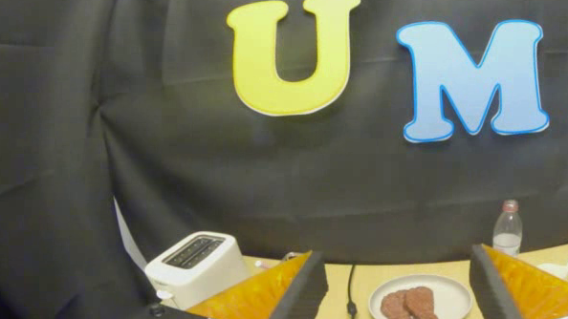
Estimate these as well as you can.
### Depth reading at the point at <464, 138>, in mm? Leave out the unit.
607

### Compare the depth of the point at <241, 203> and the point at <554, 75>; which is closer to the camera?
point at <554, 75>

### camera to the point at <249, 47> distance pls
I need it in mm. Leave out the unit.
745

